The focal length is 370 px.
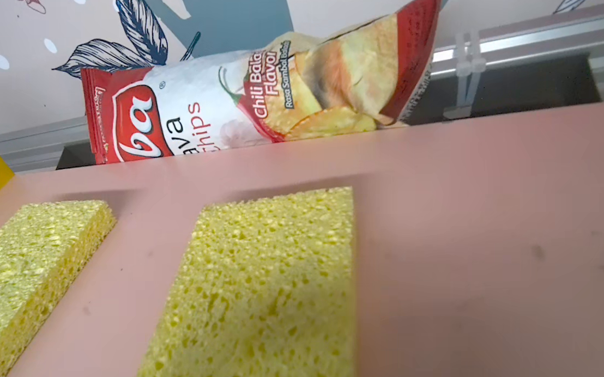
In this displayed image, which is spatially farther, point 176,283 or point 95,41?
point 95,41

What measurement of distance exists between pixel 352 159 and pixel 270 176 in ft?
0.16

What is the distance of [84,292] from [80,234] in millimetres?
32

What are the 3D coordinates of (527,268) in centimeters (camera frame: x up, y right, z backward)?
(-2.8, 7.9, -14.1)

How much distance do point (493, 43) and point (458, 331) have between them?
0.618 ft

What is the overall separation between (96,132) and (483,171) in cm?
28.0

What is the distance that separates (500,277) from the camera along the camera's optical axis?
0.14 m

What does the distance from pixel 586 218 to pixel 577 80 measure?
4.59 inches

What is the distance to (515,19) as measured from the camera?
28.7 cm

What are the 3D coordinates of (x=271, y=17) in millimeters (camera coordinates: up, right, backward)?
(128, -27, -308)

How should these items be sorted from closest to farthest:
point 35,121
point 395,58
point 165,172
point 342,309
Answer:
point 342,309 → point 395,58 → point 165,172 → point 35,121

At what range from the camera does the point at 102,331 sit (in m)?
0.16

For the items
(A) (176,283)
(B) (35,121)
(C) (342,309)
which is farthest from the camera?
(B) (35,121)

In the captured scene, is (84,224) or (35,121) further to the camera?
(35,121)

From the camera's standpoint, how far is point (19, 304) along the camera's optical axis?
0.522ft

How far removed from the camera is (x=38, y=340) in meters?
0.16

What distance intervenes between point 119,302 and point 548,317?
0.17m

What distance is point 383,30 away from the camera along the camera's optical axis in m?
0.21

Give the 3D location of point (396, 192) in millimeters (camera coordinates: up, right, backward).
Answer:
(-2, 44, -185)

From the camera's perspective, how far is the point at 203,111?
23.6cm

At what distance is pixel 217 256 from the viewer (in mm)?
152

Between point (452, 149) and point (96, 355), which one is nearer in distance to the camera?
point (96, 355)

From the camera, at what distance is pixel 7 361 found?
0.15 m
